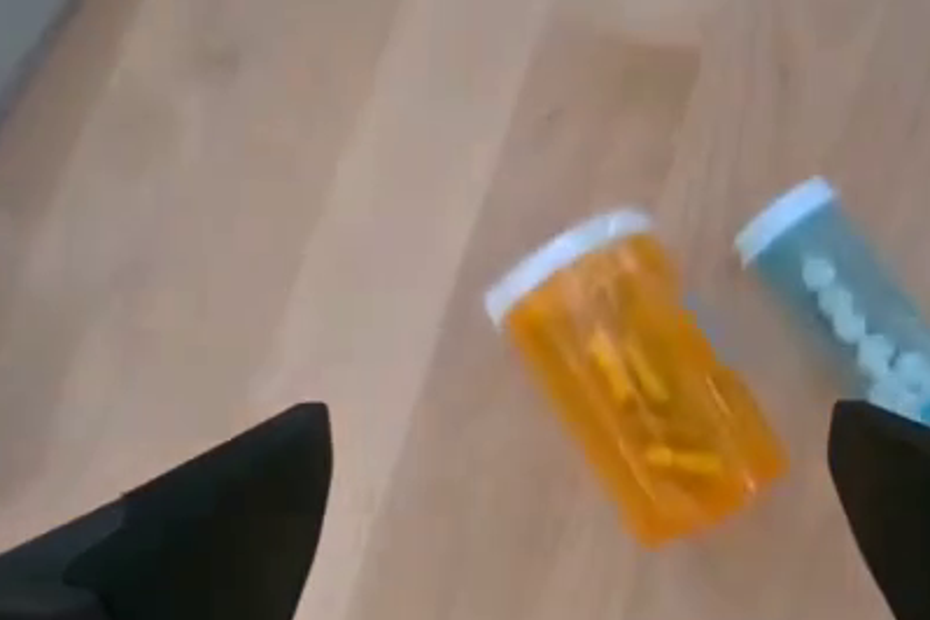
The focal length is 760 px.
If this shot were displayed unmirrored, unlike a selfie preview, is the white cap @ <807, 196> on the left or right of the orange bottle @ <663, 416>?
right
Is the x-value of the white cap @ <807, 196> larger than that of the orange bottle @ <663, 416> in the image?
yes
